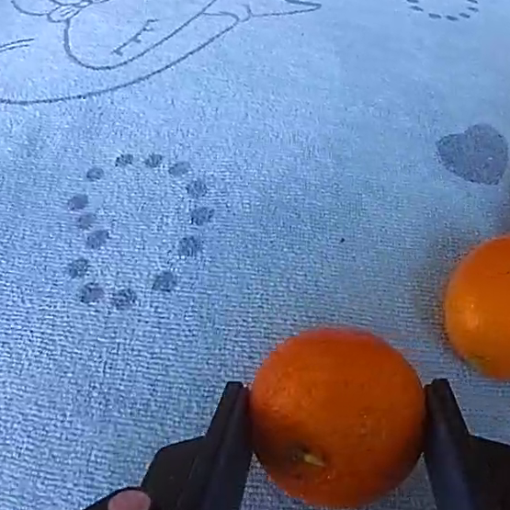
The span of the oval orange fruit seen at (334,398) from edge to edge is 0.034 m.
As the crow flies, the blue cloth seen at (100,178) to the oval orange fruit seen at (334,398) is 0.128 m.
